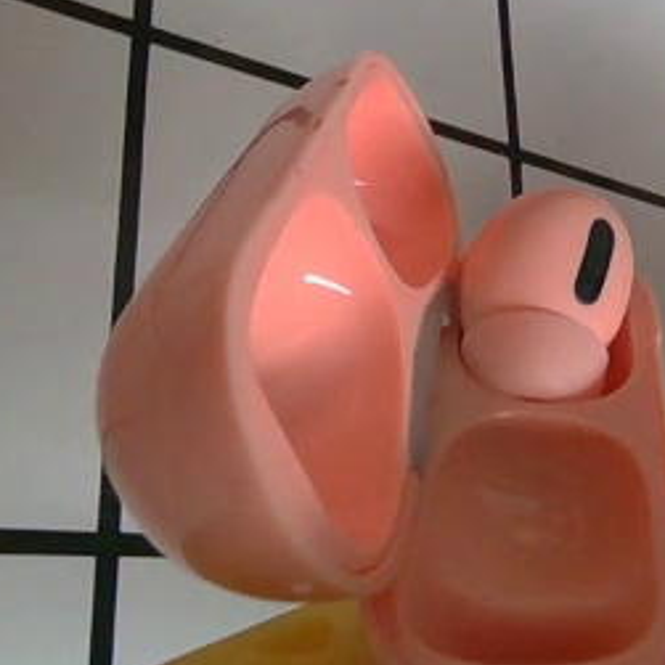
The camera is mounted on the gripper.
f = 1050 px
Input: To bring the pale pink earbud to the lid, is the motion to the right or to the left in the image?
Output: Left.
Input: With the gripper camera view in mind, would the pale pink earbud be wider than 1in? (yes/no)
Output: No.
Input: Measured from the salmon charging case at <515, 568>, is the lid up or down in the camera frame?
Output: Up.
Input: Give the horizontal direction the salmon charging case at <515, 568> has to move in to be centred in the image.
Output: Left.
Input: Which direction in the image, down or up, should the pale pink earbud be moved toward the salmon charging case at <515, 568>?
Output: Down.
Input: Would you say the pale pink earbud is farther from the viewer than the lid, or closer to the viewer?
Output: Farther.
